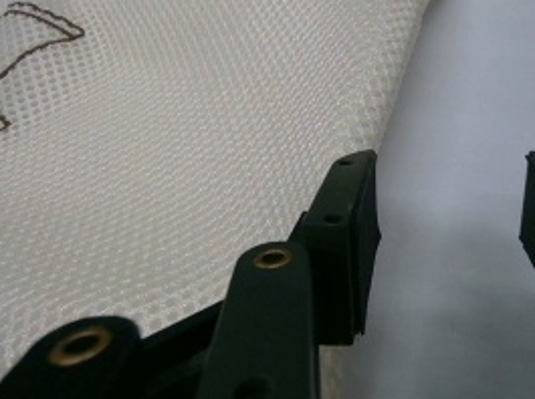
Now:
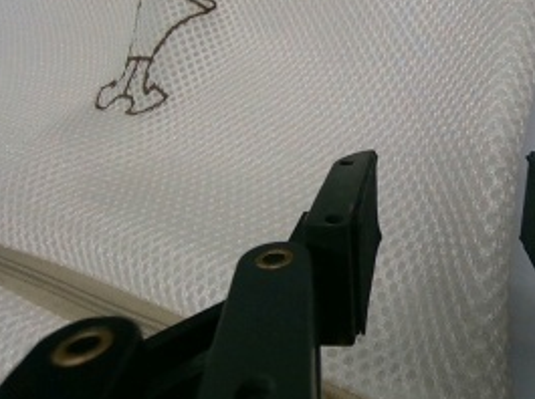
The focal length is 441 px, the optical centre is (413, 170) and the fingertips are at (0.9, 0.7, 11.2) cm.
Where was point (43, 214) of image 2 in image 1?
out of view
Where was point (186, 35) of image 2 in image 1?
[42, 61]
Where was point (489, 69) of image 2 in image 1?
[339, 91]
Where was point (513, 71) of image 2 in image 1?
[361, 93]
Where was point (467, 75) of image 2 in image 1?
[321, 98]
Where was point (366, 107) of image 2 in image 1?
[226, 135]
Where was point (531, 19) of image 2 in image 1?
[385, 46]
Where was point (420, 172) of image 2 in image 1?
[271, 196]
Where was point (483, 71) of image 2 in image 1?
[334, 93]
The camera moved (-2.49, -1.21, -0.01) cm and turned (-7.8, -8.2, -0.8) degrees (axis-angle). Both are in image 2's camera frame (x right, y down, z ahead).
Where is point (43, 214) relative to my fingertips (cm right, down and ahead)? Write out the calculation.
Match in image 1: out of view, so can't triangulate
Depth ~ 17.3 cm
Right of the camera ~ -14.7 cm
Down from the camera ~ 1.7 cm
Offset = (right, down, depth) - fingertips = (-14.7, 1.7, 17.3) - (0.9, 0.7, 11.2) = (-15.6, 1.0, 6.1) cm
Between the fingers? no
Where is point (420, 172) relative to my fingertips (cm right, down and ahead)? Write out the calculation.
Match in image 1: (271, 196)
Lens distortion: small
Without the rotation = (271, 196) rotated by (7.8, 8.2, 0.8) degrees = (338, 134)
Parallax in x = 338 - 420 = -82 px
Pixels from centre = 338 - 413 = -75 px
Depth = (focal length * move right - pixels from centre * move ahead) / parallax = (441 * (-2.49) - (-75) * (-0.01)) / (-82) = (-1098.09 - 0.75) / (-82) = -1098.84 / (-82) = 13.4 cm
Right of the camera = (x - centre x) * depth / focal length = (420 - 413) * 13.4 / 441 = 0.2 cm
Down from the camera = (y - centre y) * depth / focal length = (172 - 170) * 13.4 / 441 = 0.1 cm
Offset = (right, down, depth) - fingertips = (0.2, 0.1, 13.4) - (0.9, 0.7, 11.2) = (-0.7, -0.6, 2.2) cm
Between the fingers? no
